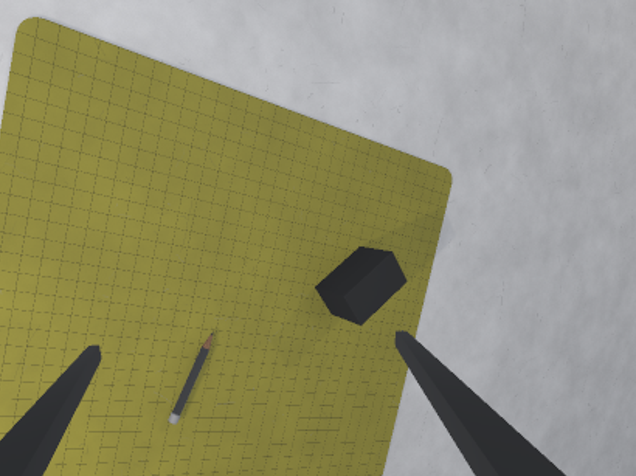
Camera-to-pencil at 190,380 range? 42.4 cm
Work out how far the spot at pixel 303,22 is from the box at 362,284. 25.9 cm
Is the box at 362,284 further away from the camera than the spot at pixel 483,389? no
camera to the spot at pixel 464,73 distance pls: 59.7 cm
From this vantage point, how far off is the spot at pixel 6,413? 34.4 cm
